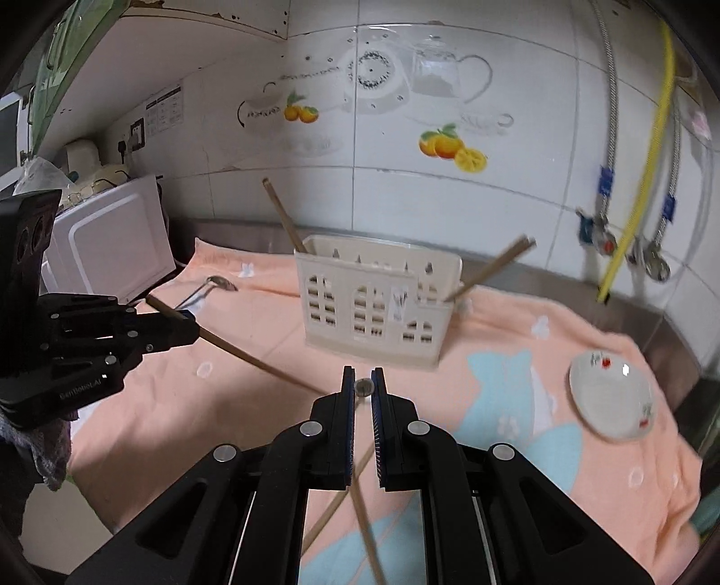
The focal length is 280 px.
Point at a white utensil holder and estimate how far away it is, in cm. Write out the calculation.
Location: (371, 297)
Endpoints: (299, 288), (451, 312)
Span in pixels = √((451 − 299)² + (312 − 288)²) = 154 px
Physical span ≈ 18.5 cm
Distance from the camera = focal length × physical span / span in pixels = 280 × 18.5 / 154 = 33.6 cm
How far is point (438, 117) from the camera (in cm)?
31.0
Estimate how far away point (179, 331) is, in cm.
15.1
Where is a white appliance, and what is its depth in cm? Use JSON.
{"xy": [131, 240], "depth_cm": 41.6}
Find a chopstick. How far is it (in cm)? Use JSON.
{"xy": [511, 252], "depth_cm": 22.2}
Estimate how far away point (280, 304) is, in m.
0.465
